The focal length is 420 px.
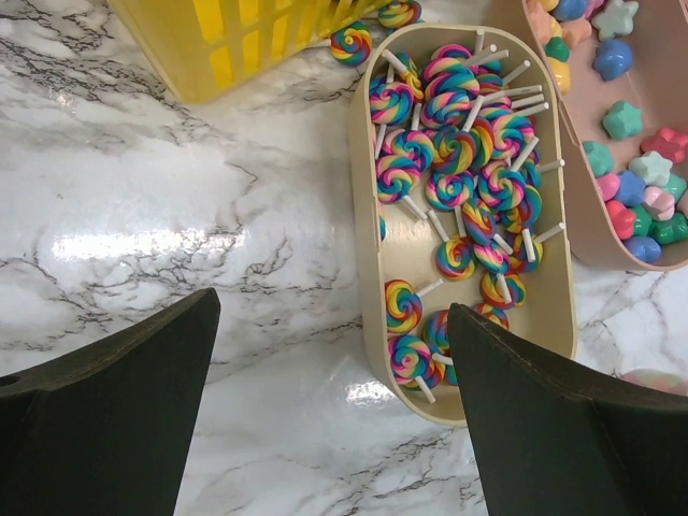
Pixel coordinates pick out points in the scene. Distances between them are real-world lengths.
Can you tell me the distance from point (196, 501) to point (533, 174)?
0.783ft

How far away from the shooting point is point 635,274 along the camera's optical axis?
0.888 feet

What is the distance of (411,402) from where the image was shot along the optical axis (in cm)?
18.8

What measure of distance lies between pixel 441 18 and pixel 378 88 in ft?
0.266

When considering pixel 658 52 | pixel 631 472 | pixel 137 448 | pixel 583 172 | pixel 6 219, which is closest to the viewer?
pixel 631 472

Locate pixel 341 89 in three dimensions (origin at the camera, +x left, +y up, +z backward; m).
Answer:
(0.003, 0.096, -0.232)

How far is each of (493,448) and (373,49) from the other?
0.704ft

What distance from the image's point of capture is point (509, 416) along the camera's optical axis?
0.092m

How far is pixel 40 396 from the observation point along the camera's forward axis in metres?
0.069

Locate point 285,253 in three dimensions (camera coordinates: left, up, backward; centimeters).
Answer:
(3.2, 0.5, -22.2)

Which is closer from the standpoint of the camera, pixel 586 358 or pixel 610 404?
pixel 610 404

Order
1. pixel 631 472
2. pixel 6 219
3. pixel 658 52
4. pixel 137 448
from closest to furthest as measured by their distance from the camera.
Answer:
pixel 631 472
pixel 137 448
pixel 6 219
pixel 658 52

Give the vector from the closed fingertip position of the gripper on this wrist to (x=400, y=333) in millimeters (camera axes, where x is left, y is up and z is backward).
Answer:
(-34, -18, -69)

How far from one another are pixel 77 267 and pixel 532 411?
0.673 ft

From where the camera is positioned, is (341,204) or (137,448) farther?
(341,204)

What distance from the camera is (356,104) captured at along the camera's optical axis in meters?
0.205

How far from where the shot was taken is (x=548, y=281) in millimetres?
222

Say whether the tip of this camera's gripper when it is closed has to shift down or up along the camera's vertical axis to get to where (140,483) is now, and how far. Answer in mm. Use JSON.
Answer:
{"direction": "down", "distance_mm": 32}

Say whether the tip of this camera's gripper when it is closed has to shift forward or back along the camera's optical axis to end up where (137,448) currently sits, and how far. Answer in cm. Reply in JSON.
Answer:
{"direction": "back", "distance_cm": 5.5}

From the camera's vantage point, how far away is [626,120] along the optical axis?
0.250 meters

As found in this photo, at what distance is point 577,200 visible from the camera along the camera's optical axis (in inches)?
8.94

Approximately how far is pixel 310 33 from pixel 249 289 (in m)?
0.130

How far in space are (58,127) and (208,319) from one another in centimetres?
13.9

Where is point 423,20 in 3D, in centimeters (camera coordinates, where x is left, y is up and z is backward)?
(-4.3, 13.8, -23.7)

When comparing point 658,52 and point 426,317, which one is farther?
point 658,52

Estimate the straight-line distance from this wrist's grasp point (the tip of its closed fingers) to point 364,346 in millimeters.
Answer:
85

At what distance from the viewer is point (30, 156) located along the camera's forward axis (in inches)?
7.77
